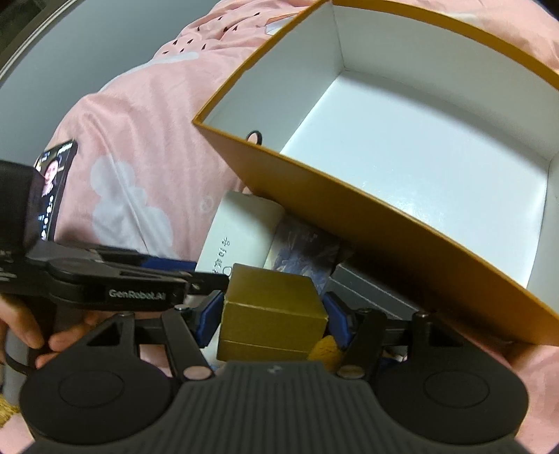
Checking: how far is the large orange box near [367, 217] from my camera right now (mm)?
131
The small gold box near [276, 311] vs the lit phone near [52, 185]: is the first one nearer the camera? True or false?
true
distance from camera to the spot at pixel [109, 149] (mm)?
233
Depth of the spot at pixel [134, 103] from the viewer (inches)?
9.7
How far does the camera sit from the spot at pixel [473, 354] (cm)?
5.4
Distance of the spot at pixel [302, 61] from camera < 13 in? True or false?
true
